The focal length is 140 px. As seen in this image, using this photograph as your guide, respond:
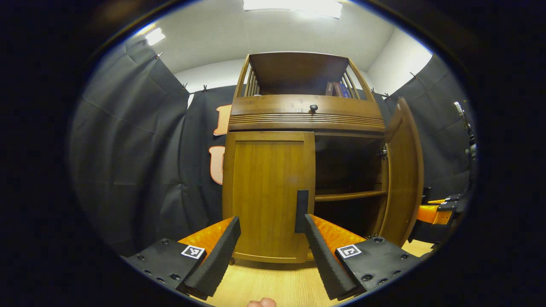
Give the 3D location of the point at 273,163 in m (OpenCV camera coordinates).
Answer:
(0.003, 0.027, 0.416)

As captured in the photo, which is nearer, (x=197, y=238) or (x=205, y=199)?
(x=197, y=238)

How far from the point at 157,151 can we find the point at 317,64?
1279 millimetres

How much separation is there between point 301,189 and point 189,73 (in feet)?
10.88

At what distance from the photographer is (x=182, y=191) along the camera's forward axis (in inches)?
35.89

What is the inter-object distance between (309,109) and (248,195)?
0.38 m

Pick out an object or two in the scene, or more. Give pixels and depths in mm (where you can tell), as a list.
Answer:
- wooden shoe cabinet (307, 115): 429 mm
- light wooden table (273, 282)
- shelf (349, 196): 368 mm

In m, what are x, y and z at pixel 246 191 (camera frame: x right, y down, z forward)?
(-0.080, 0.128, 0.409)

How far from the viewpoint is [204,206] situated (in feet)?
3.30

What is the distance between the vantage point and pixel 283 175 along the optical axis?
40.7cm

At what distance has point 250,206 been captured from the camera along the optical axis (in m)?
0.40

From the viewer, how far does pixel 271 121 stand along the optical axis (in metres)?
0.44

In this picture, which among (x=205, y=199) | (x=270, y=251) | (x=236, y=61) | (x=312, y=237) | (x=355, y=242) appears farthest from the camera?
(x=236, y=61)

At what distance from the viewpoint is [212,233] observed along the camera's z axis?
3.88 inches

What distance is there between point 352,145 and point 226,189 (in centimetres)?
50.8

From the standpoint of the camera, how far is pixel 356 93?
1.796 feet

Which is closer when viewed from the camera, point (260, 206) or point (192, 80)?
point (260, 206)

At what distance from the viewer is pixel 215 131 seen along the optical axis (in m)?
1.02
